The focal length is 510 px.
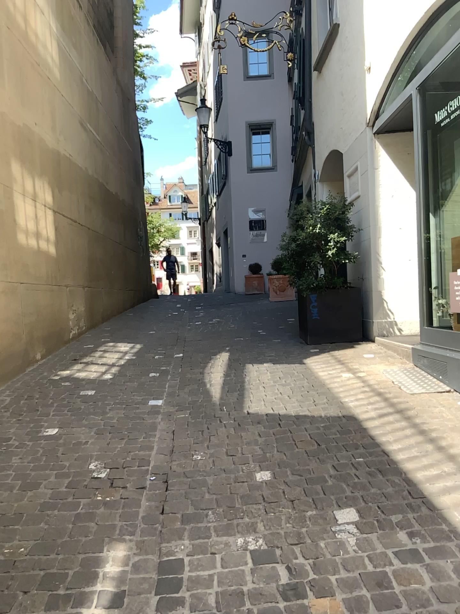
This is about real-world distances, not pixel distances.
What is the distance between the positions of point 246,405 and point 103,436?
3.45ft

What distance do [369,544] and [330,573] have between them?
23cm

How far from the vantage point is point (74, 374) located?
15.7 ft

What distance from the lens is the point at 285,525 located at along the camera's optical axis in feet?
7.21

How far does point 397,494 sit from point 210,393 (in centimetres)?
198

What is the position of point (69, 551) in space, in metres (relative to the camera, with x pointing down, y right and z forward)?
(1.00, -0.66, 2.08)

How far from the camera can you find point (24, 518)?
2314 millimetres

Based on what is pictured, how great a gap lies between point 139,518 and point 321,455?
105 cm

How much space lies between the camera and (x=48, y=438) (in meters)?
3.20

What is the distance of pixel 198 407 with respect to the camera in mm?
3771

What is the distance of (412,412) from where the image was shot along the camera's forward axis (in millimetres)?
3367

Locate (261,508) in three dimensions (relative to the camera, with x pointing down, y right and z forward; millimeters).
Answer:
(928, 138, 2342)

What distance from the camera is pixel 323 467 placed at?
2.67 m

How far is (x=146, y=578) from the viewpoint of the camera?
6.27ft

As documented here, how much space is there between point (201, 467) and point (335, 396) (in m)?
1.39

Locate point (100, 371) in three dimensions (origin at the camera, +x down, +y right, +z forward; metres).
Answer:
(0.63, -1.24, 4.87)

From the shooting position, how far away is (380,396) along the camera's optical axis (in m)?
3.73
